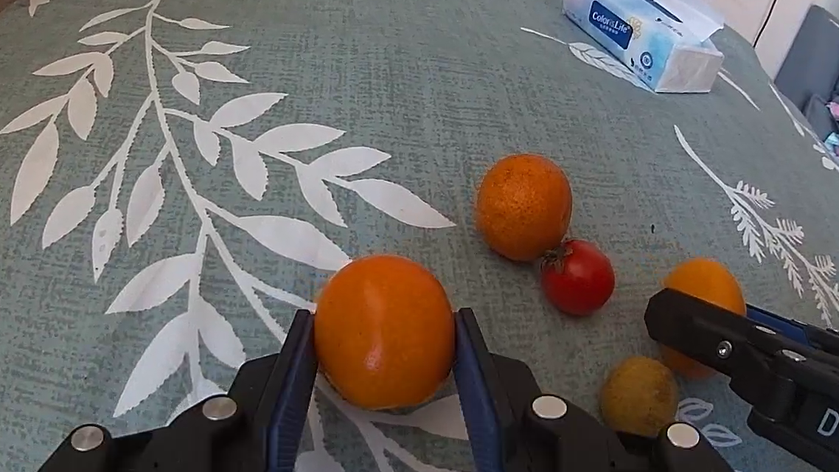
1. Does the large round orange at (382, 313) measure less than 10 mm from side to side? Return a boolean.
false
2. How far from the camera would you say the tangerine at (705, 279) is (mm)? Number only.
131
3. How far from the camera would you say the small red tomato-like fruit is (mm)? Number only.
144
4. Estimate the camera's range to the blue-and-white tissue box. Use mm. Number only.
298
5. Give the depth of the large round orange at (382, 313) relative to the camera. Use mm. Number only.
104
